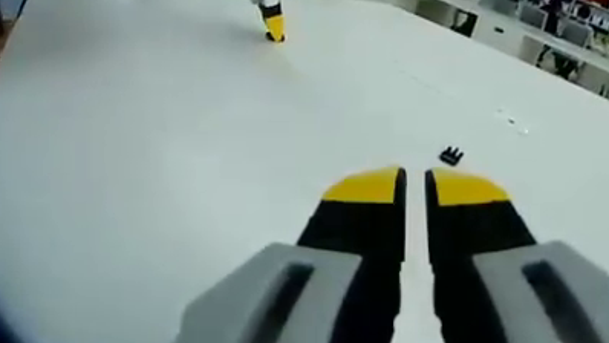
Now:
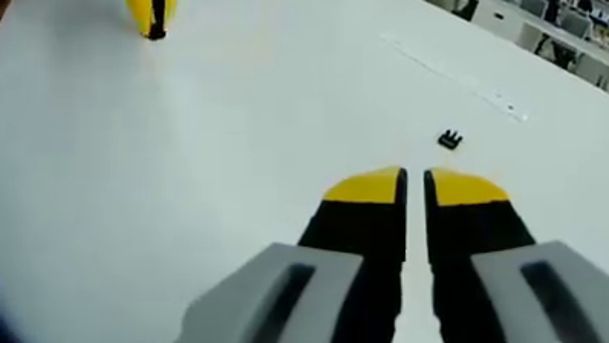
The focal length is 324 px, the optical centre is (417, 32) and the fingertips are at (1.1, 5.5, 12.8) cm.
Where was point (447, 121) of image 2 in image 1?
[447, 136]
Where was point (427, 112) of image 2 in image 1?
[427, 126]
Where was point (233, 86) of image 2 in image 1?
[237, 106]
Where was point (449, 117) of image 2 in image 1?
[449, 130]
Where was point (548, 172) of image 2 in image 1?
[550, 182]
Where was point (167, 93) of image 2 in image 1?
[169, 110]
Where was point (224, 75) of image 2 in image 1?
[228, 96]
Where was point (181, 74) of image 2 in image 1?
[183, 92]
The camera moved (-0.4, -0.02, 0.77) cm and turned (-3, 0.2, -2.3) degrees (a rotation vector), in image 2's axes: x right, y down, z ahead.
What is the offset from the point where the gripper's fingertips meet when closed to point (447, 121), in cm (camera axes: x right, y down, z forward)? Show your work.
In image 1: (447, 136)
Lens distortion: small
Without the rotation = (447, 136) rotated by (3, -0.2, 2.3) degrees = (442, 119)
Parallax in x = 442 - 447 = -5 px, too small to triangulate
Depth ≈ 35.8 cm
Right of the camera ≈ 3.4 cm
Down from the camera ≈ 10.2 cm
Offset = (right, down, depth) - fingertips = (3.4, 10.2, 35.8) - (1.1, 5.5, 12.8) = (2.3, 4.7, 23.0) cm
Between the fingers? no
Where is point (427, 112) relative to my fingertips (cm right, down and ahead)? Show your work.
In image 1: (427, 126)
Lens distortion: small
Without the rotation = (427, 126) rotated by (3, -0.2, 2.3) degrees = (422, 108)
Parallax in x = 422 - 427 = -5 px, too small to triangulate
Depth ≈ 36.1 cm
Right of the camera ≈ 1.1 cm
Down from the camera ≈ 9.1 cm
Offset = (right, down, depth) - fingertips = (1.1, 9.1, 36.1) - (1.1, 5.5, 12.8) = (0.0, 3.6, 23.3) cm
Between the fingers? no
